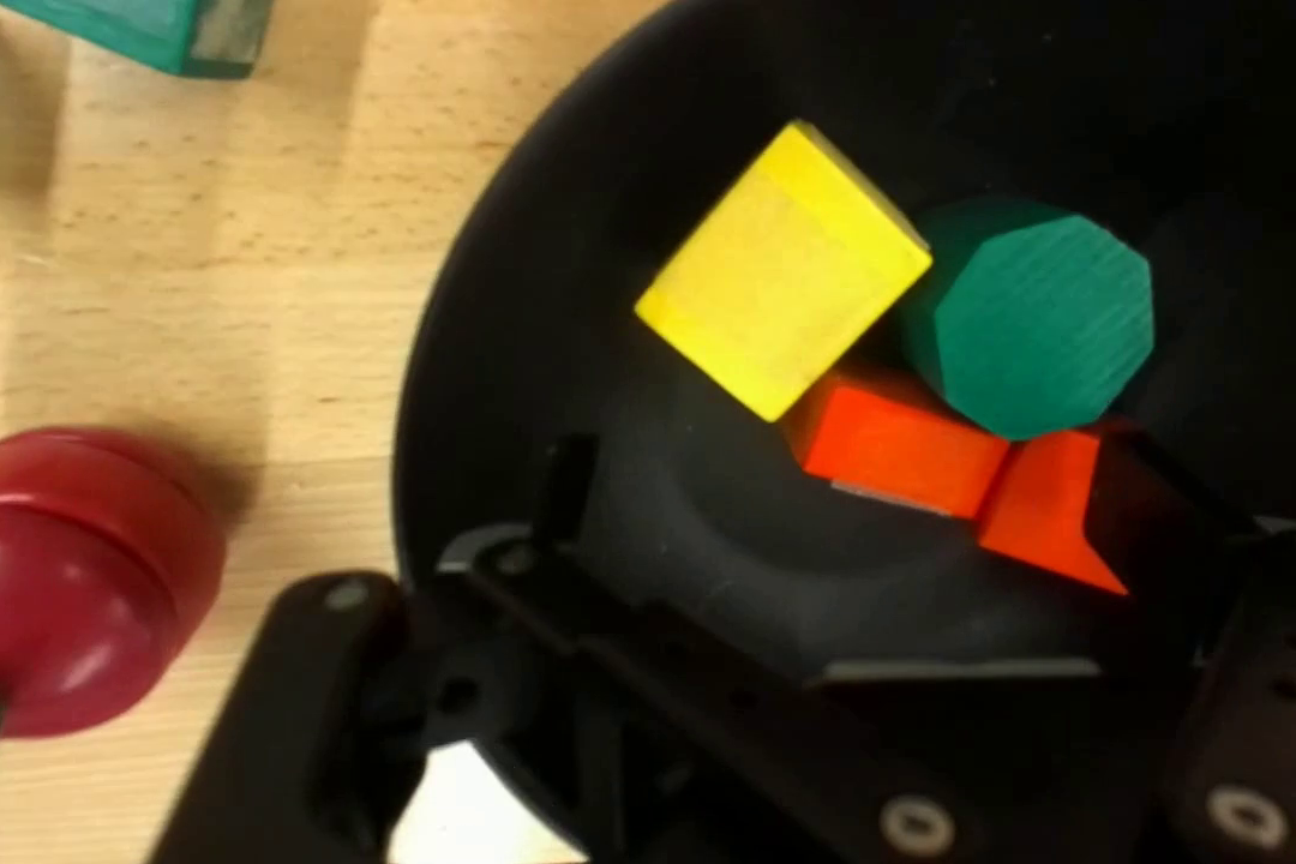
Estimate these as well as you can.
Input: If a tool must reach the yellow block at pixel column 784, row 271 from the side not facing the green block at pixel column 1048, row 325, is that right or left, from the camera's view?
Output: left
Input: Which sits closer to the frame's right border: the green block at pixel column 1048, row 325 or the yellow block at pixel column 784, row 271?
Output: the green block
